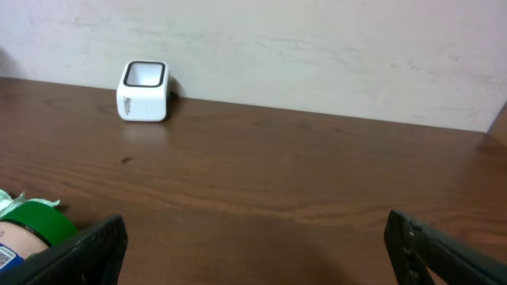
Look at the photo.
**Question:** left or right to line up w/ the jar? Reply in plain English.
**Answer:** Aligning the TCP with the jar requires a shift to the left.

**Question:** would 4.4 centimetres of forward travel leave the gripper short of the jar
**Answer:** yes

